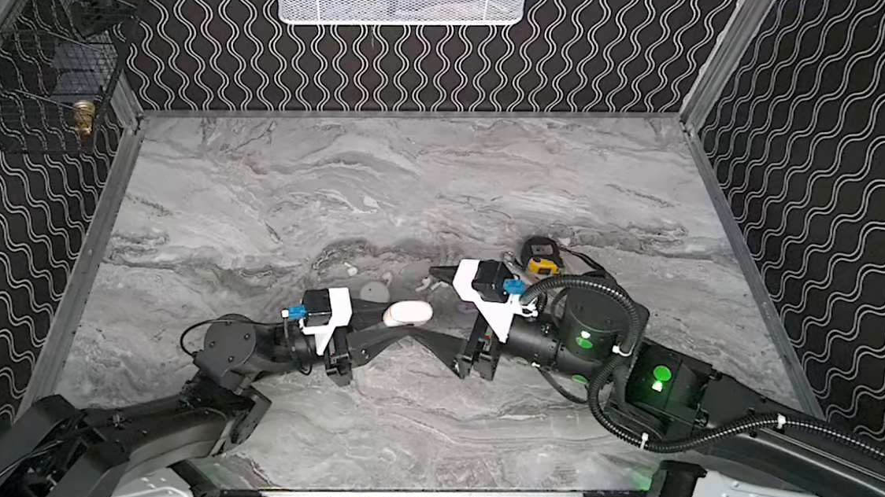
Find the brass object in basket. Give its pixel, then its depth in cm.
(81, 107), 83.8 cm
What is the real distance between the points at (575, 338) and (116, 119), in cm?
105.3
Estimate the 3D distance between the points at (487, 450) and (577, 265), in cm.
35.0
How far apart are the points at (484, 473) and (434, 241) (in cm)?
37.9
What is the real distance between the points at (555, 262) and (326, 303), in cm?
51.5
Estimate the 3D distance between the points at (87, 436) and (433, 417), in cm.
50.8
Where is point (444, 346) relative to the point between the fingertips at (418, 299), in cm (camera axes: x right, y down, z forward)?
2.2, 3.5, -6.2
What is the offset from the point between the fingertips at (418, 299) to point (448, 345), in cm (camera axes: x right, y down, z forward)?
2.6, 3.4, -6.4
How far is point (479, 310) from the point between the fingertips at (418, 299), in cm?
10.6
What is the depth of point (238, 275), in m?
0.994
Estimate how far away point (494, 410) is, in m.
0.860
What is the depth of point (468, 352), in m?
0.580
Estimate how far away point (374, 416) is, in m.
0.851
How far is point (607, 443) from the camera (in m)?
0.831
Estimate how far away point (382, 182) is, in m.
1.125
